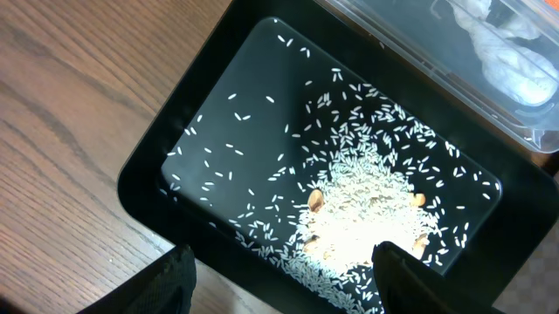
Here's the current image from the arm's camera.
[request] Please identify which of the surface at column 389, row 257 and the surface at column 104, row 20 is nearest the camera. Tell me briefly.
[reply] It's the surface at column 389, row 257.
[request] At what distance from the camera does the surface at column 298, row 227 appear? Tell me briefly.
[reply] The depth is 23.4 centimetres.
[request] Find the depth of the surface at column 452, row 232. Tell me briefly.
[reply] The camera is 23.9 centimetres from the surface at column 452, row 232.
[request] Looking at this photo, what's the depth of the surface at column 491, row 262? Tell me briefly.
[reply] It's about 21.9 centimetres away.
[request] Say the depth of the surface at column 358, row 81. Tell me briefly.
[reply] Close to 22.5 centimetres.
